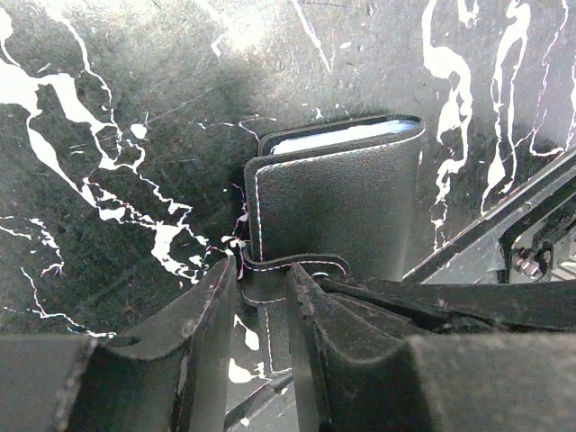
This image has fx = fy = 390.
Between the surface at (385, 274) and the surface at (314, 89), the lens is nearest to the surface at (314, 89).
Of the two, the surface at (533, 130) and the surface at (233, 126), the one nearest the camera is the surface at (233, 126).
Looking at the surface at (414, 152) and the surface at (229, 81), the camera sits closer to the surface at (229, 81).
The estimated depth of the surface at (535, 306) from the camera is 9 centimeters.
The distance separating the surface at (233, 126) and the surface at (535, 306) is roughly 10 centimeters.
